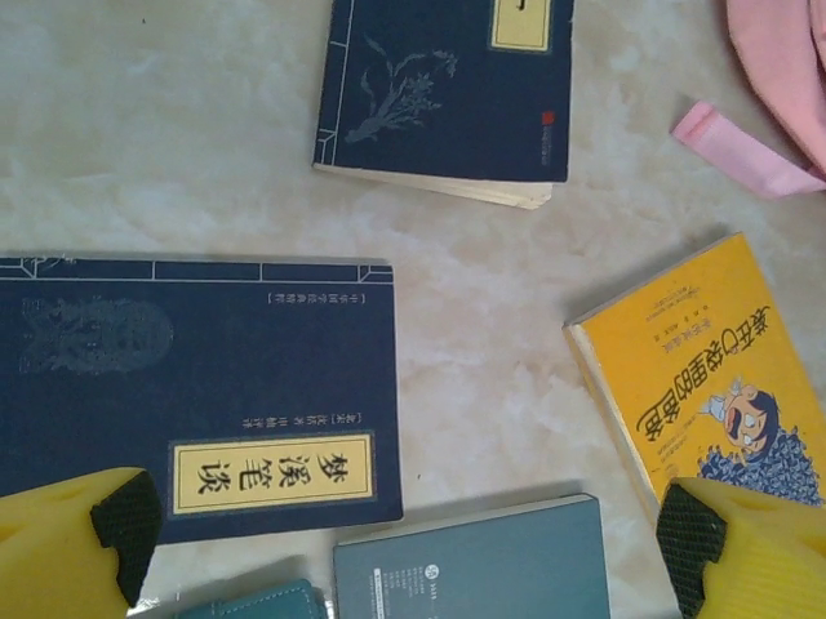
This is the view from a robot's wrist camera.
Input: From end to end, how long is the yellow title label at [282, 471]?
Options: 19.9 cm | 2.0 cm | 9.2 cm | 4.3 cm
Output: 9.2 cm
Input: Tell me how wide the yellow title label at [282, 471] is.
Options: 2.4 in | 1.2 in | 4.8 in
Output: 1.2 in
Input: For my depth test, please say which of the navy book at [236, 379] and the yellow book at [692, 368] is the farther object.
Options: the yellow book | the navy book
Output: the yellow book
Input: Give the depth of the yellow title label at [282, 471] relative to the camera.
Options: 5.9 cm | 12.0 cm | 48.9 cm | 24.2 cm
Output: 24.2 cm
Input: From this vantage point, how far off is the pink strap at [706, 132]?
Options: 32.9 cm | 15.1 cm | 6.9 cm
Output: 32.9 cm
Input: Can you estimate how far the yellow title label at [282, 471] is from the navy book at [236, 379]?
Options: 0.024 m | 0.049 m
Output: 0.049 m
